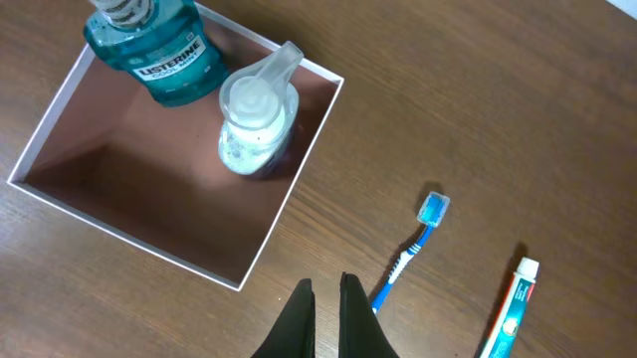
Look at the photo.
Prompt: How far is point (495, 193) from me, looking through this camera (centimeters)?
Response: Approximately 37.2 centimeters.

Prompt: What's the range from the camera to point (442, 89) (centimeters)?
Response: It's about 37.5 centimeters away.

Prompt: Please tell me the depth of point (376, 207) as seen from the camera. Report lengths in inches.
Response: It's about 14.1 inches away.

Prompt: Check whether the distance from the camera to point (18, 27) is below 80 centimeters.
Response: Yes

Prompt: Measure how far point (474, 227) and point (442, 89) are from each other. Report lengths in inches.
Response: ~6.4 inches

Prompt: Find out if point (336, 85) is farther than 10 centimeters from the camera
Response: Yes

